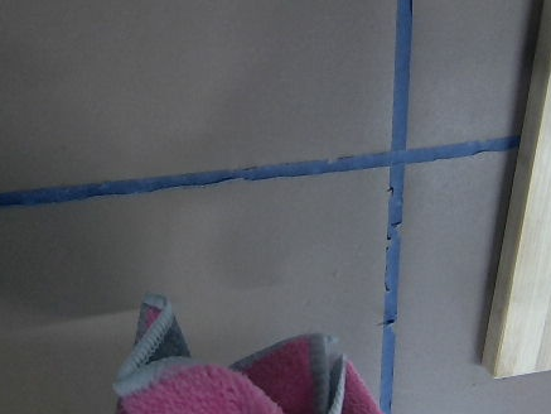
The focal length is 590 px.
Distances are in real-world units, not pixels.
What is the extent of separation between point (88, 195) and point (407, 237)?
0.213m

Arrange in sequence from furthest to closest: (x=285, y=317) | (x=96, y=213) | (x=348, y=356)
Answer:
(x=348, y=356) → (x=285, y=317) → (x=96, y=213)

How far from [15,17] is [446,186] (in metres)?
0.281

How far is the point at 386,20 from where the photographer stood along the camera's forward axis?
1.133ft

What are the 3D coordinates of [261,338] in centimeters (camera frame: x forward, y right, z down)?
(41.2, -1.0, 9.3)

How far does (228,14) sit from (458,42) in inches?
5.60

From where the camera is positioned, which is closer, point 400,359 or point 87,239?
point 87,239

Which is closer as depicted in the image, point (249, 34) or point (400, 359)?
point (249, 34)

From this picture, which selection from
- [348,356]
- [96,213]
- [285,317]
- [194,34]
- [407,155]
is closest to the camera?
[194,34]

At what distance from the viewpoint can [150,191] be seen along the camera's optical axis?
35.1 cm

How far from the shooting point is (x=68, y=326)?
0.372 m

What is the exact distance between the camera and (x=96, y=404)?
40.0cm

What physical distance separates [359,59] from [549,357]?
28.2 cm

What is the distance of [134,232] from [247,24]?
0.141m

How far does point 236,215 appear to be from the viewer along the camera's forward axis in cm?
37.1

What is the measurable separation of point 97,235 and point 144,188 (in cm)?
4.1

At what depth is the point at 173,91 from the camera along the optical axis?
331 millimetres

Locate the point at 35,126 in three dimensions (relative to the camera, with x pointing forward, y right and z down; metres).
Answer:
(0.320, -0.133, -0.044)

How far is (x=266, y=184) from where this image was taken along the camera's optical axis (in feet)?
1.206

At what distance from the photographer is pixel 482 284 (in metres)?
0.438

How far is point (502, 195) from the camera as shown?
0.412 meters

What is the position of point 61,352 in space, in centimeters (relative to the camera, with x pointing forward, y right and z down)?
(37.8, -14.0, 9.5)

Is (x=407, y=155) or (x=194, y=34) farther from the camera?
(x=407, y=155)
